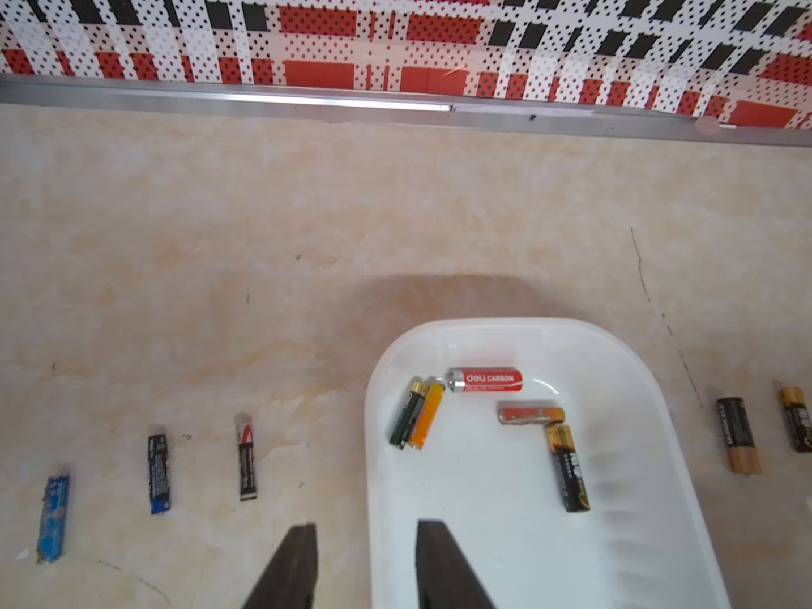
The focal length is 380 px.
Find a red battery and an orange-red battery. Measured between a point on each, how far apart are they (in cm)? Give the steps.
Red battery: at (487, 380), depth ≈ 25.9 cm
Orange-red battery: at (530, 414), depth ≈ 25.7 cm
Difference in the image plane ≈ 3.6 cm
Depth difference = 25.9 - 25.7 = 0.2 cm
Total distance = sqrt(difference in the image plane^2 + depth difference^2) = sqrt(3.6^2 + 0.2^2) = 3.6 cm
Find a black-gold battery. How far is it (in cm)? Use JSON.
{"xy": [567, 471], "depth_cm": 24.4}
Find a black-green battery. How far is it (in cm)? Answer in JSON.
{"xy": [405, 417], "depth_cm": 25.0}
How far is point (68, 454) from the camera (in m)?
0.24
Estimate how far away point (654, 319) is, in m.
0.31
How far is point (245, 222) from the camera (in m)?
0.31
